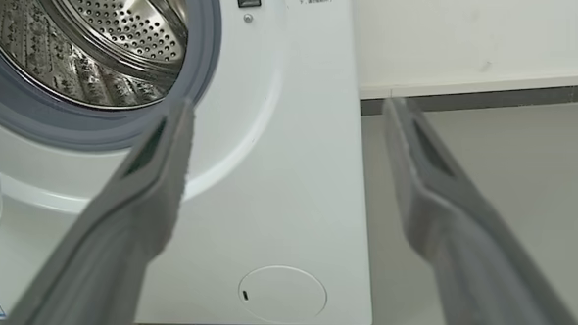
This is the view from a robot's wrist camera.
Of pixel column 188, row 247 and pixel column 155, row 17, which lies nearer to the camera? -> pixel column 188, row 247
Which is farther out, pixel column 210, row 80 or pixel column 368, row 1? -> pixel column 368, row 1
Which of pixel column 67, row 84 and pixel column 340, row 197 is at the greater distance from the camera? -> pixel column 67, row 84
